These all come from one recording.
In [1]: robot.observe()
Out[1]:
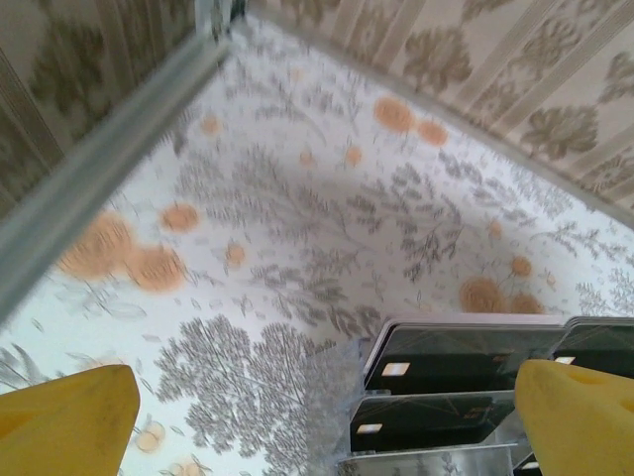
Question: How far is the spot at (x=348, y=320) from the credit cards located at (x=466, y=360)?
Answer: 10.5cm

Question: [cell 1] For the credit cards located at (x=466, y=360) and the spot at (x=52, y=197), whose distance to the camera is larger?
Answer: the spot at (x=52, y=197)

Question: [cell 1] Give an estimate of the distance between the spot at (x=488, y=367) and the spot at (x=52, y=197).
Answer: 27.6cm

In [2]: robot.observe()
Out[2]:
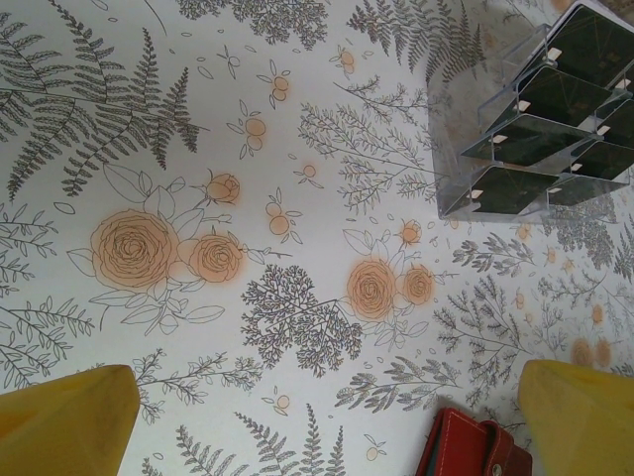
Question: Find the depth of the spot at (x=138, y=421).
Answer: 18.4cm

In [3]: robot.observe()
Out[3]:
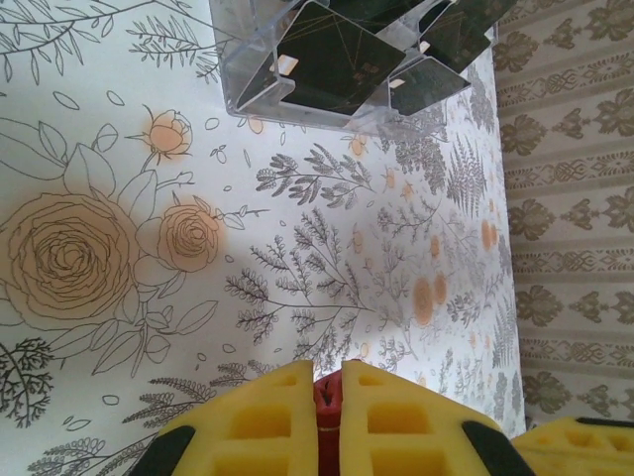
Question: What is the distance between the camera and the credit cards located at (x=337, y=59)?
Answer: 17.4cm

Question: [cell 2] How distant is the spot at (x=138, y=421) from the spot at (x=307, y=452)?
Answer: 9.6cm

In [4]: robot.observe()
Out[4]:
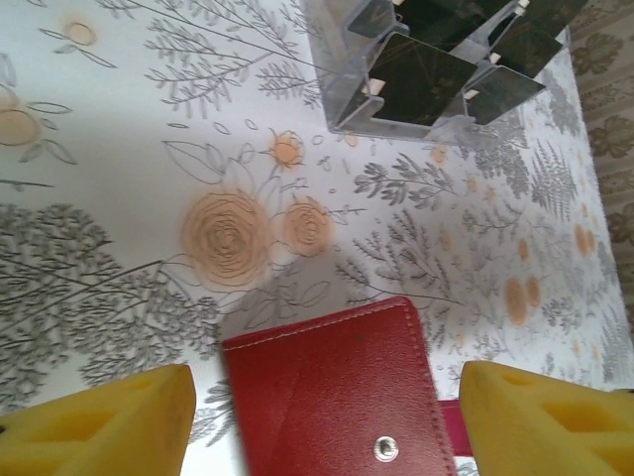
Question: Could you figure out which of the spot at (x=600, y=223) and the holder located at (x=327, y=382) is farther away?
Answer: the spot at (x=600, y=223)

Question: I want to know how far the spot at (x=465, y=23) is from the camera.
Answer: 21.6cm

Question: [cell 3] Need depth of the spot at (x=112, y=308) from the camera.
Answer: 12.4cm

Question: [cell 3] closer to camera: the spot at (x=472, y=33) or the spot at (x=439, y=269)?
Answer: the spot at (x=472, y=33)

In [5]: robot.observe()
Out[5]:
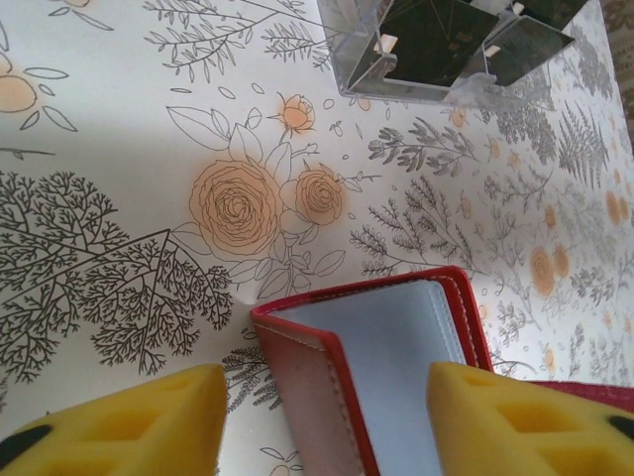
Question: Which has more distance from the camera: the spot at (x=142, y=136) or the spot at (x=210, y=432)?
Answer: the spot at (x=142, y=136)

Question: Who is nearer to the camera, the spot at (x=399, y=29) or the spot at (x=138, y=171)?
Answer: the spot at (x=138, y=171)

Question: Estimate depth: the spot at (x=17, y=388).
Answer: 10.4cm

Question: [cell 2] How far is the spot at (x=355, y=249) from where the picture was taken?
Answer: 25.8cm

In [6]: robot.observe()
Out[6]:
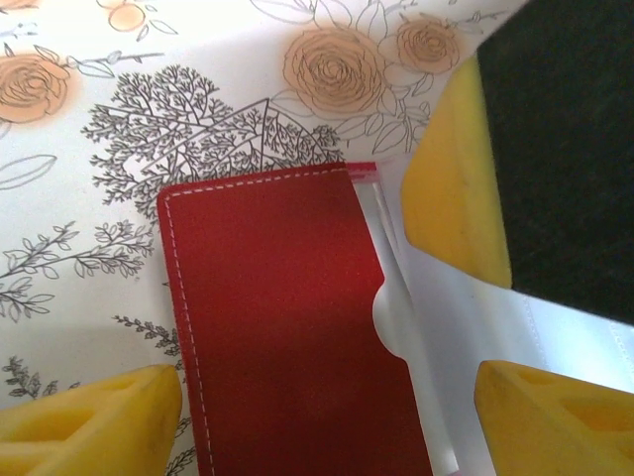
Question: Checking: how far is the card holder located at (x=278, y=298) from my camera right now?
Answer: 11.3cm

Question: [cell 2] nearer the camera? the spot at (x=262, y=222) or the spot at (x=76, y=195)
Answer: the spot at (x=76, y=195)

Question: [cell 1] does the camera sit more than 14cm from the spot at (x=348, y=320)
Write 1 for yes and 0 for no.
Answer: 1

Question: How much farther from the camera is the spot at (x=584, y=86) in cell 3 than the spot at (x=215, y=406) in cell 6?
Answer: 47.3cm

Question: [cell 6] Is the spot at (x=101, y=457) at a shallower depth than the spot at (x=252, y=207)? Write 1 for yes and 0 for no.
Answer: 1

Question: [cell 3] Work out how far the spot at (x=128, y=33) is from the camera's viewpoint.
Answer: 13.4cm

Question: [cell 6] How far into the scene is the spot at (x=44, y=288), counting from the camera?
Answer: 11.1cm

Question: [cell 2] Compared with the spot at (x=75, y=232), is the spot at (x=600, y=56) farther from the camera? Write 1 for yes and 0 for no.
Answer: 1

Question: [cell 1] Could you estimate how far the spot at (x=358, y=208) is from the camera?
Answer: 30.6cm

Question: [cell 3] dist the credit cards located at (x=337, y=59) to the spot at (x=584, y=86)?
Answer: 57.9cm

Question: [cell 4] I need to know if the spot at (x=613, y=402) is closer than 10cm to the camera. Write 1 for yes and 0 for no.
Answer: 1

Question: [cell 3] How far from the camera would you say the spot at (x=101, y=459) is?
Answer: 11.8cm

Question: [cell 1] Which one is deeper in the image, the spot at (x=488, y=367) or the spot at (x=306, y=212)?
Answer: the spot at (x=306, y=212)

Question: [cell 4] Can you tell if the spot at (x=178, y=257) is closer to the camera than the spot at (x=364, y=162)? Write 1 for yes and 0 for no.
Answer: 1

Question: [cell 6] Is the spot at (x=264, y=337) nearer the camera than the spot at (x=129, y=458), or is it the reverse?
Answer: the spot at (x=129, y=458)

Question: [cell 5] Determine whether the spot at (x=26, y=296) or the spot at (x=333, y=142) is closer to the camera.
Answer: the spot at (x=26, y=296)

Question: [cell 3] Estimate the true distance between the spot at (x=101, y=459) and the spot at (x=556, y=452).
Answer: 14.7cm

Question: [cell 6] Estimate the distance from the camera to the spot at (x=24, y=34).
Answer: 13.1cm

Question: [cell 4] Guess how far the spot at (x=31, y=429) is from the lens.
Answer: 6.3cm

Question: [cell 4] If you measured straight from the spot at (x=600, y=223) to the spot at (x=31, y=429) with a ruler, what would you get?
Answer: 64.7cm

